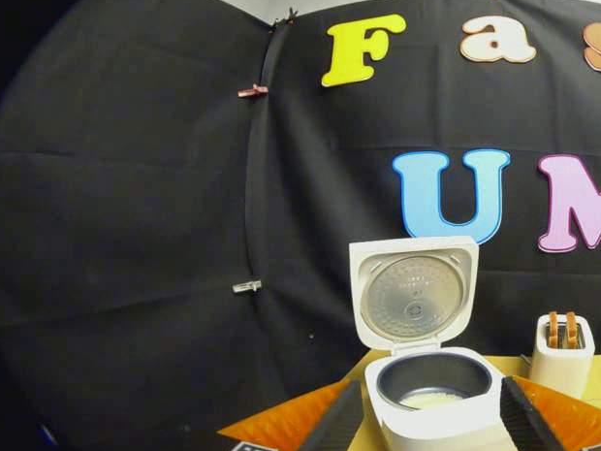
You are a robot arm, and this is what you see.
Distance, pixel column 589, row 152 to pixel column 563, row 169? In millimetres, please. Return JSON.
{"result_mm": 99}
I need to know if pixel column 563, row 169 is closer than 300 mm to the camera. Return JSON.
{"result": false}
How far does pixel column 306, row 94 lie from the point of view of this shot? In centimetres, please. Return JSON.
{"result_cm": 98.5}
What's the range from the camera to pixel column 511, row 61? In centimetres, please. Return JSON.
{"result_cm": 63.2}
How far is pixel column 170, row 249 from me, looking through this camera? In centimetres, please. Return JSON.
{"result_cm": 83.9}
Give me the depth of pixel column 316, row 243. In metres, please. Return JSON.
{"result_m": 0.992}
